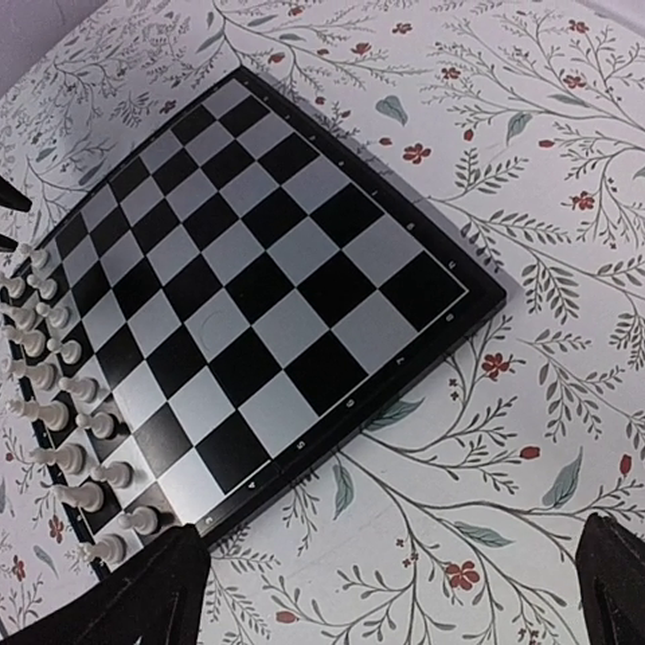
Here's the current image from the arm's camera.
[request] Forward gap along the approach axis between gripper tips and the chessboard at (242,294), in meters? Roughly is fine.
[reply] About 0.17 m, forward only.
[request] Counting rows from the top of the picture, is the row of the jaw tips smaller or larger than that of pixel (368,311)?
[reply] The row number is larger for the jaw tips.
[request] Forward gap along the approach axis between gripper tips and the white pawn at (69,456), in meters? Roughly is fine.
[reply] About 0.10 m, forward only.
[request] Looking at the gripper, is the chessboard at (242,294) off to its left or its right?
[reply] It's left for the chessboard at (242,294).
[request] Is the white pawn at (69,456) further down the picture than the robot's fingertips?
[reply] No.
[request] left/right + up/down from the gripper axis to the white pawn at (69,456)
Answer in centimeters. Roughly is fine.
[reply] Move the gripper 19 cm to the left and 8 cm down.
